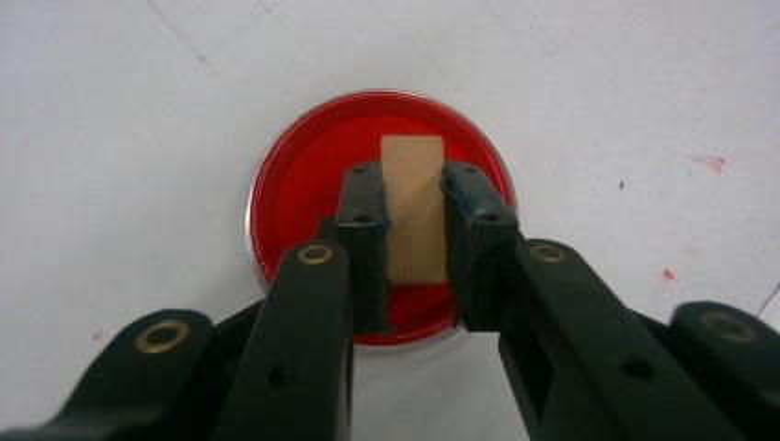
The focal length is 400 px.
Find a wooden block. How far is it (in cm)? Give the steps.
Pixel: (412, 153)
Edge pixels: (411, 136), (415, 283)
Size in pixels = sqrt((415 - 411)^2 + (283 - 136)^2) = 147 px
True size: about 3.7 cm
Depth = focal length * true size / size in pixels = 400 * 3.7 / 147 = 10.1 cm
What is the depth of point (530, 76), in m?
0.142
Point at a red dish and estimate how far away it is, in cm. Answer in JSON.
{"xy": [328, 142], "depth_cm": 12.3}
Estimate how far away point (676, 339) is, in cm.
6.4
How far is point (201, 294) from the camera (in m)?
0.125
